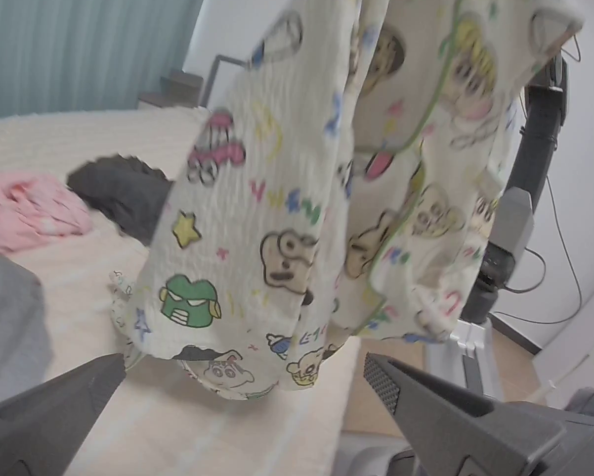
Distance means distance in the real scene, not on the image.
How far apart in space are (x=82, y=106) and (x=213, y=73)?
966 millimetres

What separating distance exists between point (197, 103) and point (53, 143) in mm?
1380

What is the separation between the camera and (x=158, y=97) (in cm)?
157.2

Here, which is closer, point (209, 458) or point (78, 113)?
point (209, 458)

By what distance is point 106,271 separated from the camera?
331mm

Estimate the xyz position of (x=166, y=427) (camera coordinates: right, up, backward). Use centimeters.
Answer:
(-13.2, -21.0, -21.5)

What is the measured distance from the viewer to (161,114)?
127.6 centimetres

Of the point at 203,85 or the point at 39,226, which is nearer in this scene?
the point at 39,226

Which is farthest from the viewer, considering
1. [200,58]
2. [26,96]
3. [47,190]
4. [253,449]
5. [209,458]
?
[200,58]

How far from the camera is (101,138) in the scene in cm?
70.7

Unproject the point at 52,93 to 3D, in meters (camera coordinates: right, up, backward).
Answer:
(-1.280, 0.799, -0.848)

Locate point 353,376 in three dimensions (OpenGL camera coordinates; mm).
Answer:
(106, -240, -419)

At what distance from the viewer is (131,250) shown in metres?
0.392

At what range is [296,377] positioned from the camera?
0.179 meters

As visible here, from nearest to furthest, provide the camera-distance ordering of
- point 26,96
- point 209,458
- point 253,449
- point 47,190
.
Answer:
point 209,458 → point 253,449 → point 47,190 → point 26,96

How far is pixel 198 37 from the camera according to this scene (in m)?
1.554

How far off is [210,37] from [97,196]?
6.056 ft

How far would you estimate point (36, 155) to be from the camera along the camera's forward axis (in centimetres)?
45.7

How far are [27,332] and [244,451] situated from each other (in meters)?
0.286

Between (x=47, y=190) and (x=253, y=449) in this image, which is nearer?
(x=253, y=449)

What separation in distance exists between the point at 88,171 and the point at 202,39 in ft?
6.036

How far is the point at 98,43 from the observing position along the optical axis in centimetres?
93.5

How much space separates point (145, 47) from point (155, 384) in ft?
6.485
